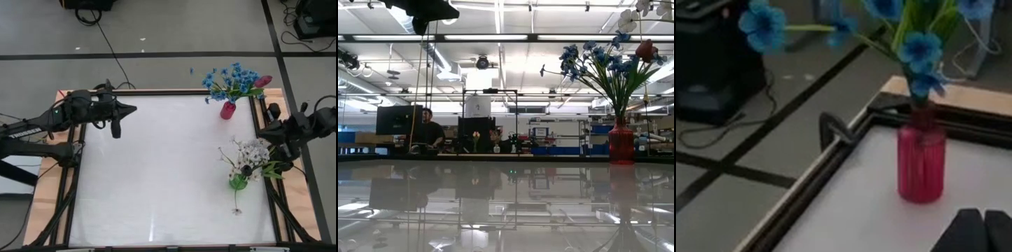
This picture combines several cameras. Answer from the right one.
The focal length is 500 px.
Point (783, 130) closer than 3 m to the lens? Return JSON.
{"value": true}

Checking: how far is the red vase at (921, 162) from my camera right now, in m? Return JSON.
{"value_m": 0.59}

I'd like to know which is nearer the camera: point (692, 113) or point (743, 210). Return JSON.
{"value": "point (743, 210)"}

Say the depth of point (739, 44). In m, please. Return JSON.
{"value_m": 2.64}

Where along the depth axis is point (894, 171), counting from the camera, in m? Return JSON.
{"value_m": 0.68}

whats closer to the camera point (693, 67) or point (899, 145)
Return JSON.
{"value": "point (899, 145)"}

